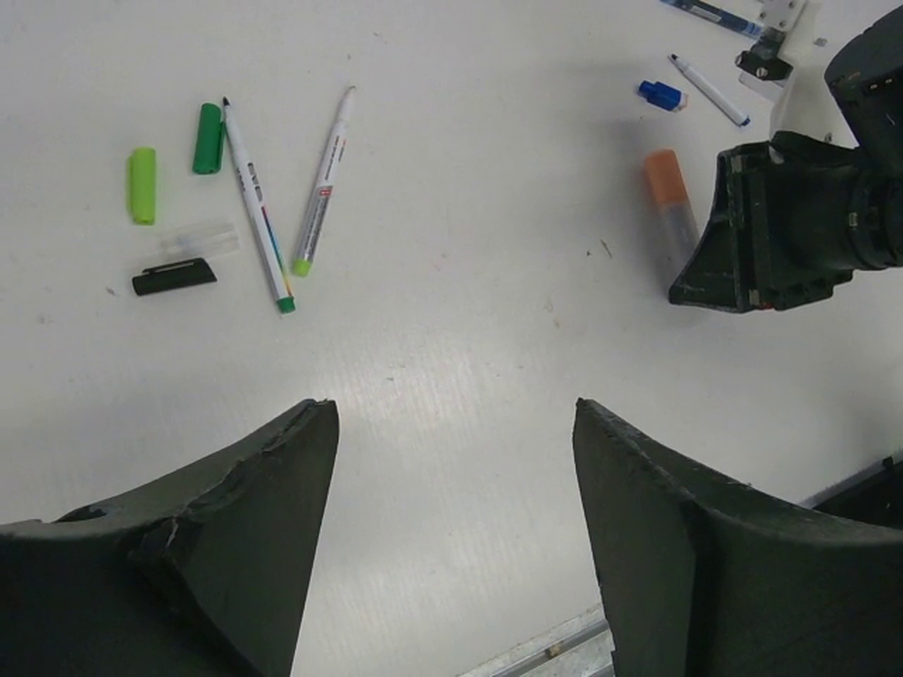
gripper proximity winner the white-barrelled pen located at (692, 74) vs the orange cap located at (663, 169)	The orange cap.
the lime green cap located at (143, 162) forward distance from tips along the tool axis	7.4 inches.
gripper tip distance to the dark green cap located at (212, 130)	10.3 inches.
